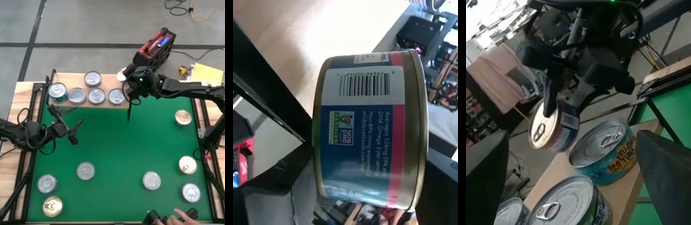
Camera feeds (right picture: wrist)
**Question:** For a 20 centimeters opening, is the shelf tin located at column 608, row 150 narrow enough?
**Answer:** Yes.

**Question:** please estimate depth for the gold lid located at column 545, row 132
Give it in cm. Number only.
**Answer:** 38.2

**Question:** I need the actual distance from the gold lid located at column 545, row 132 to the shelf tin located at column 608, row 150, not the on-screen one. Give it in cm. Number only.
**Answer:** 12.1

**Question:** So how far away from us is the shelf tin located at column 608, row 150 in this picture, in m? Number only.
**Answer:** 0.283

